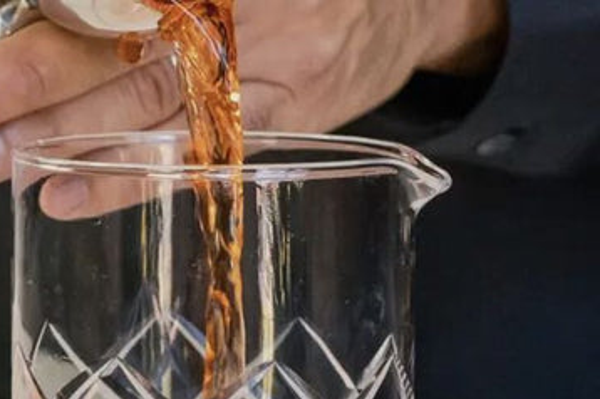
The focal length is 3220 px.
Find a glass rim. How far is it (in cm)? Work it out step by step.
Location: (248, 171)
Endpoints: (14, 151), (450, 178)
Span in the image = sqrt((450 - 14)^2 + (178 - 151)^2) = 437 px
True span: about 10.3 cm
Depth = focal length * true span / span in the image = 3220 * 10.3 / 437 = 75.9 cm
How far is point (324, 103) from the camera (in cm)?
108.9
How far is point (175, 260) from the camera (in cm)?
73.6
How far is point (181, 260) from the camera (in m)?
0.736
